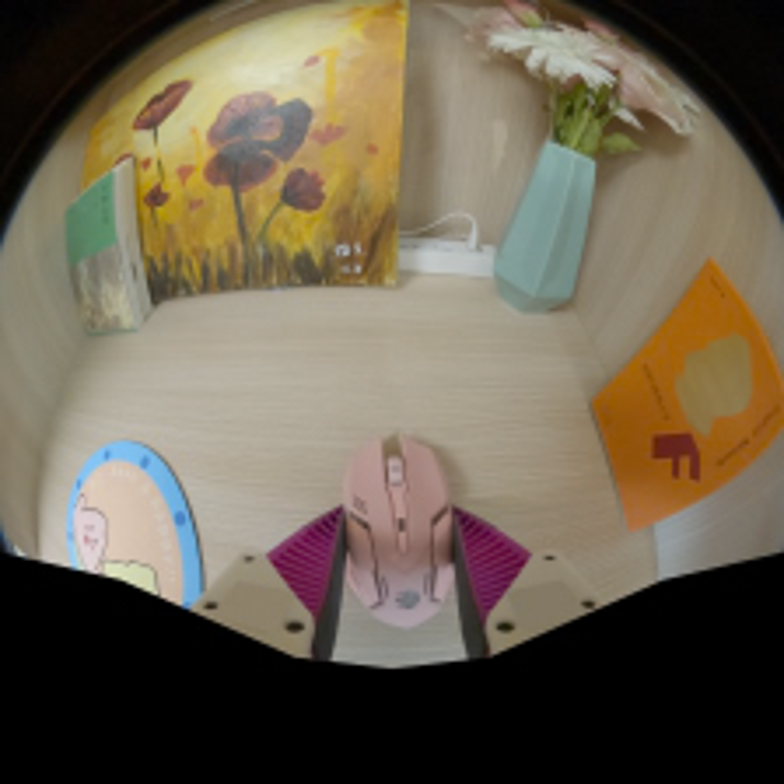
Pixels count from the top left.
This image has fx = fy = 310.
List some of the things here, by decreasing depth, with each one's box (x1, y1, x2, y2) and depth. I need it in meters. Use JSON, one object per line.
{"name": "white power strip", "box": [399, 238, 497, 276], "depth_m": 0.336}
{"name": "teal vase", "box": [494, 140, 595, 312], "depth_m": 0.256}
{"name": "round blue coaster", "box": [66, 441, 203, 609], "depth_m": 0.187}

